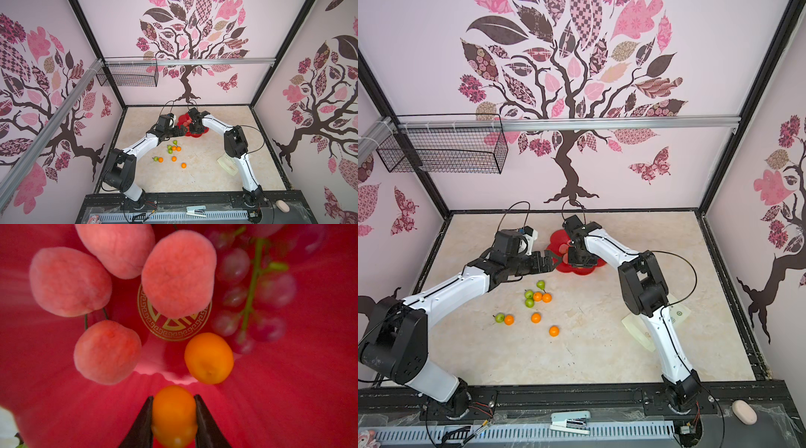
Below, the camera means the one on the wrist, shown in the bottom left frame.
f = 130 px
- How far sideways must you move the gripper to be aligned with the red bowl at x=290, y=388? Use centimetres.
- It's 7.3 centimetres right.
